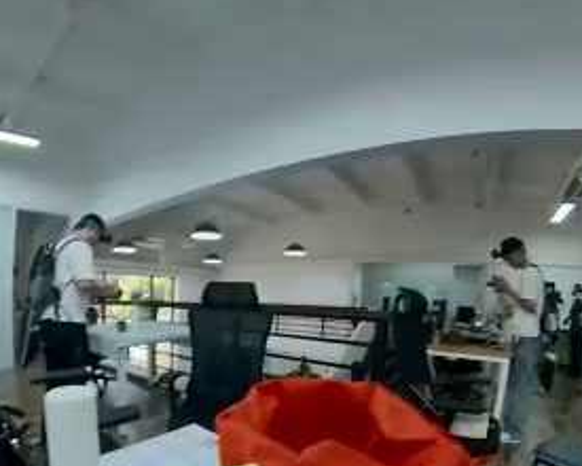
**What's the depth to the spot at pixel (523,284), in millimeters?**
Approx. 2570 millimeters.

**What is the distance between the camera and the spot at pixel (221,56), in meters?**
Approx. 3.316 meters.

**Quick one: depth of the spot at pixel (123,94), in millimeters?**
Approx. 3967 millimeters.

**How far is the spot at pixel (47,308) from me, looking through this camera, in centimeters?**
Approx. 176.9 centimeters.

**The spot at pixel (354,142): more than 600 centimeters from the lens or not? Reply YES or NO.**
NO.

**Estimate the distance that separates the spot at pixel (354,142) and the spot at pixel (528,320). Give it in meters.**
Approx. 1.982 meters.

